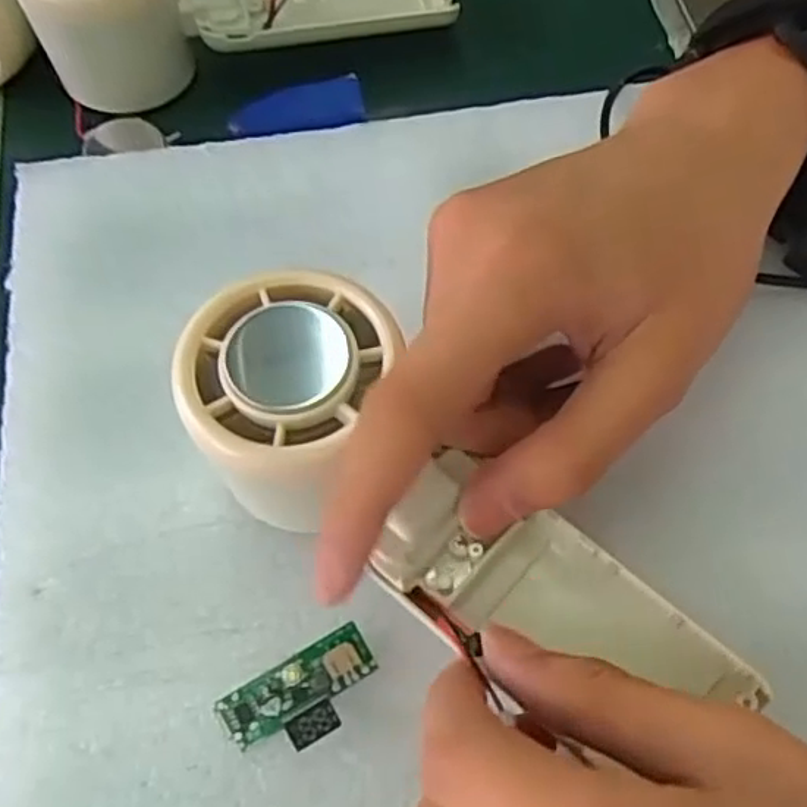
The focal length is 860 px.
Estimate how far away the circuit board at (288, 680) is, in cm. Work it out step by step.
Edge pixels: (232, 740), (374, 657)
Physical span ≈ 4.1 cm
Apparent span = √((374 − 232)² + (740 − 657)²) = 164 px
Depth = focal length × physical span ÷ apparent span = 860 × 4.1 ÷ 164 = 21.5 cm
